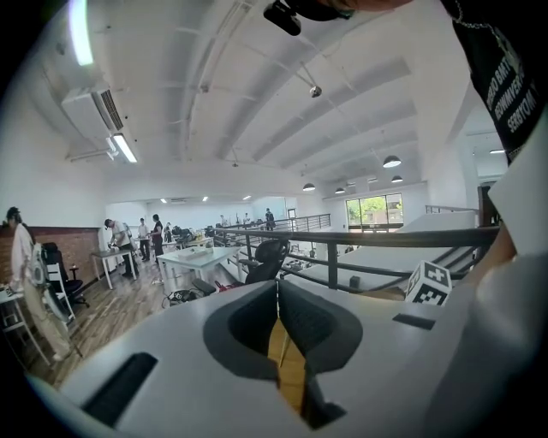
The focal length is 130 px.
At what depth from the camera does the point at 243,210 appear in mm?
5148

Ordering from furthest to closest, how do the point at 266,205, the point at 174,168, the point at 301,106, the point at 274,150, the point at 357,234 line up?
the point at 266,205 → the point at 274,150 → the point at 174,168 → the point at 301,106 → the point at 357,234

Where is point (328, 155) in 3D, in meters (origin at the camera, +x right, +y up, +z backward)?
(2.038, 2.408, -4.438)

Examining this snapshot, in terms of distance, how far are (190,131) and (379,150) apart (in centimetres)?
597.2

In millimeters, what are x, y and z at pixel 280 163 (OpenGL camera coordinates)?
(221, 2156, -4871)

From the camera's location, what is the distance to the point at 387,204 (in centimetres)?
484.1

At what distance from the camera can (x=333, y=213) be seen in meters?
5.894

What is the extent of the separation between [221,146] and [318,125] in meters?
2.758

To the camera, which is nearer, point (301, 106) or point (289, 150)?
point (301, 106)

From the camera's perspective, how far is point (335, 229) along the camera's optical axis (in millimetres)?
5862

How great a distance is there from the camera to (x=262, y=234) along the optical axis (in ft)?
4.985

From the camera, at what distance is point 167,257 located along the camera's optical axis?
1.521 meters

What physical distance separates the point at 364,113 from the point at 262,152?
124.07 inches

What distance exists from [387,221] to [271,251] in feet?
21.729

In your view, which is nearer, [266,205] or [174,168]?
[174,168]

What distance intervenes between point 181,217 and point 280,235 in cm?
464.8

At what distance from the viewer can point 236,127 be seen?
8.694 ft

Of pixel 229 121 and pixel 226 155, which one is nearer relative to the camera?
pixel 229 121

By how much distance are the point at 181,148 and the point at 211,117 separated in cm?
118.5

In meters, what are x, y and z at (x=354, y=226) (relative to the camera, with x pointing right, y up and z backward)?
(3.897, -0.390, -5.710)

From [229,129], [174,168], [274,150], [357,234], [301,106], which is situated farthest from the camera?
[274,150]

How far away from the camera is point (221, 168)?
388.2cm

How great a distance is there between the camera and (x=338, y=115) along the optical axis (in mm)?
2422
